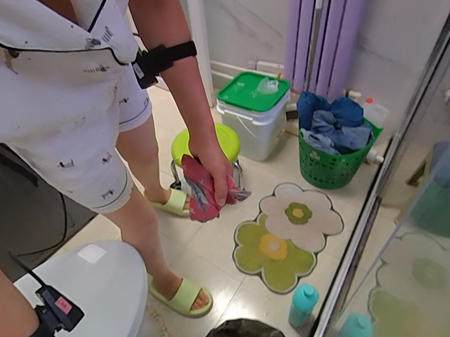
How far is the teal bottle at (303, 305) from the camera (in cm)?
92.2
